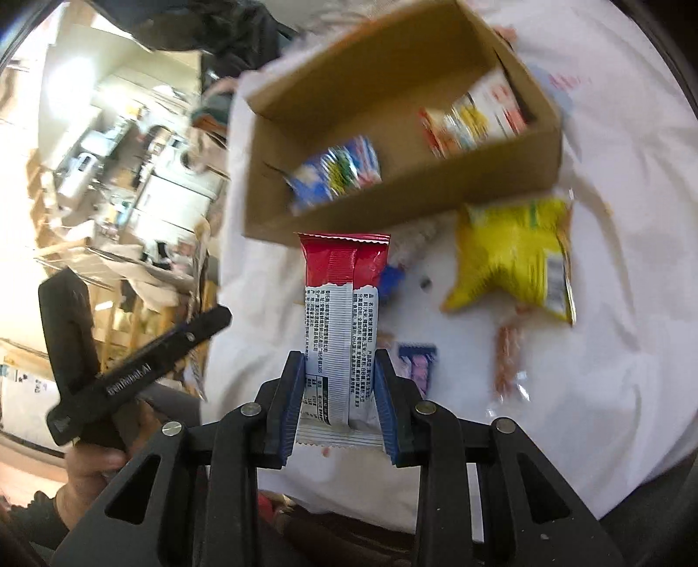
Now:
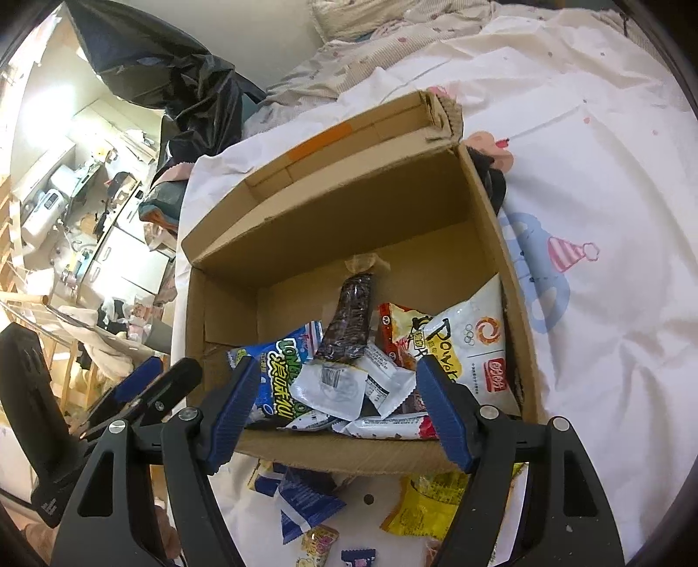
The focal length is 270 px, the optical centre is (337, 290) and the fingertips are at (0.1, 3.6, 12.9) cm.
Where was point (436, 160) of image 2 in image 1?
[442, 9]
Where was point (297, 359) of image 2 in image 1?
[350, 162]
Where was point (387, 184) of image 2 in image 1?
[411, 27]
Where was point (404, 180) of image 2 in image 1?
[423, 24]
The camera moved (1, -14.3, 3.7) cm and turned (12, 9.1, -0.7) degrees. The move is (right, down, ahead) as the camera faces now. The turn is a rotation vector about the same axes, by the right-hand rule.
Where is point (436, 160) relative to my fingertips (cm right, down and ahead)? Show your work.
Same point in image 1: (442, 9)
Lens distortion: too large to triangulate
Depth ≈ 15.3 cm
Right of the camera ≈ 6.4 cm
Down from the camera ≈ -8.5 cm
From the fingertips = (right, down, depth) - fingertips = (6.4, -8.5, 15.3) - (0.1, 3.6, 12.9) = (6.3, -12.1, 2.4) cm
If I closed now, would that point be between the fingertips? no
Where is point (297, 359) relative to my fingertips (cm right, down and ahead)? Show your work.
Same point in image 1: (350, 162)
Lens distortion: too large to triangulate
Depth ≈ 24.8 cm
Right of the camera ≈ -3.8 cm
Down from the camera ≈ 6.5 cm
From the fingertips = (right, down, depth) - fingertips = (-3.8, 6.5, 24.8) - (0.1, 3.6, 12.9) = (-3.9, 2.9, 11.9) cm
If I closed now, would that point be between the fingertips? no
